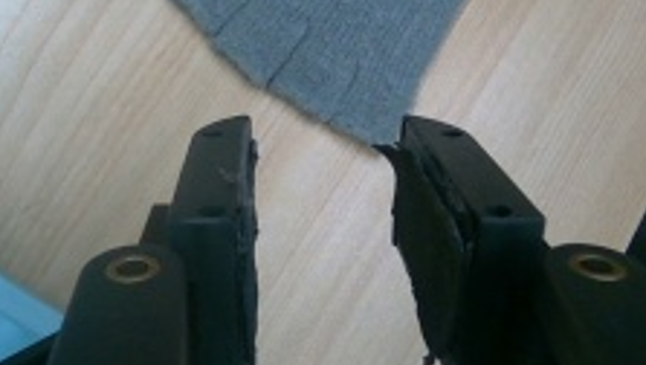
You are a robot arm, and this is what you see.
Question: need distance point (404, 33) to point (311, 201)
(in mm) Just the number.
Answer: 72

Question: Under 100 mm from the camera, point (175, 149)? Return a boolean.
Answer: false

Question: camera to point (311, 201) distance pls
(in mm) Just the number.
Answer: 217

Question: Point (299, 123) is how far from point (259, 137) (mm)? Just the number.
Answer: 15

Question: What's the distance to point (267, 325) from the camera position (mm)? Just the number.
Answer: 208

